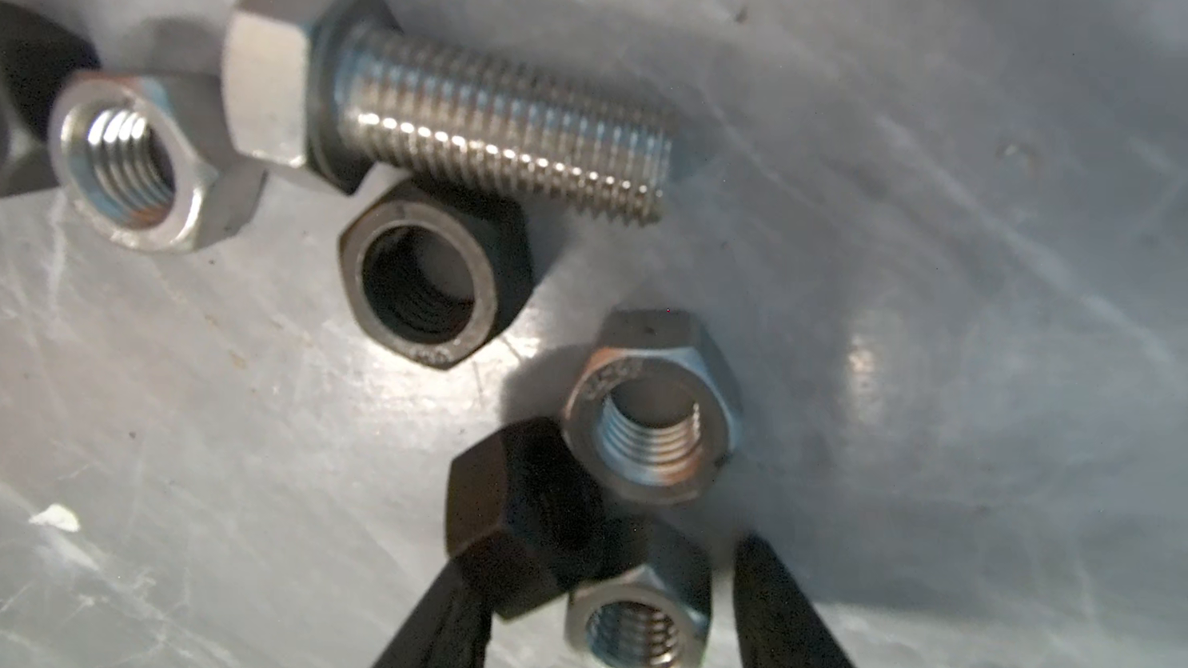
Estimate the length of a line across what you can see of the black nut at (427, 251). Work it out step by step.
Physical size ~ 2.2 cm
Opposite edges: (382, 196), (496, 335)
Size in the image = sqrt((496 - 382)**2 + (335 - 196)**2) = 180 px
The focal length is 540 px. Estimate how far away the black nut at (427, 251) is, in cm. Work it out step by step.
Depth = focal length * physical size / size in the image = 540 * 2.2 / 180 = 6.6 cm
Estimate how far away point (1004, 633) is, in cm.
9.3
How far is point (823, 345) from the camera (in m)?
0.08
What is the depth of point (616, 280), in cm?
8.2
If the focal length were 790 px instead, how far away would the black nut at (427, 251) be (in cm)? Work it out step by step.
Depth = focal length * physical size / size in the image = 790 * 2.2 / 180 = 9.7 cm
